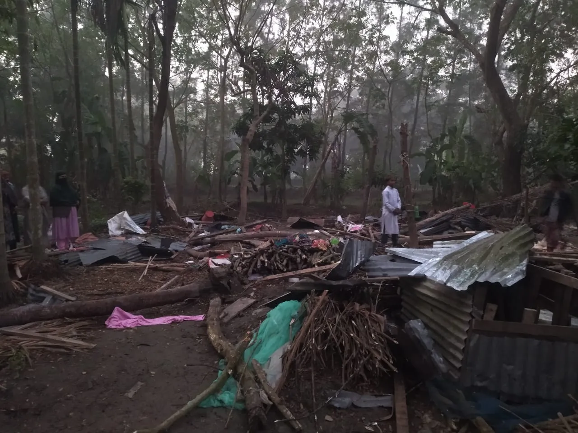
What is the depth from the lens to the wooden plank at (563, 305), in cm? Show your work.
Edge pixels: (564, 284), (559, 325)
Actual span across the view: about 37.1 cm
Span in the image = sqrt((564 - 559)^2 + (325 - 284)^2) = 41 px
Focal length: about 410 px
Depth = focal length * actual span / span in the image = 410 * 37.1 / 41 = 371.0 cm
